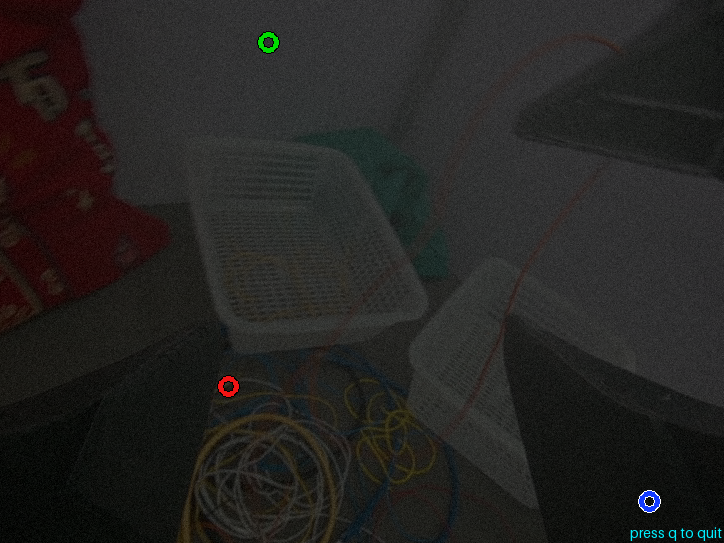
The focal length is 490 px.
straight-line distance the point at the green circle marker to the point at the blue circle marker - 787mm
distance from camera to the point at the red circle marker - 558mm
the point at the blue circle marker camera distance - 74mm
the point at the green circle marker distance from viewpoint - 735mm
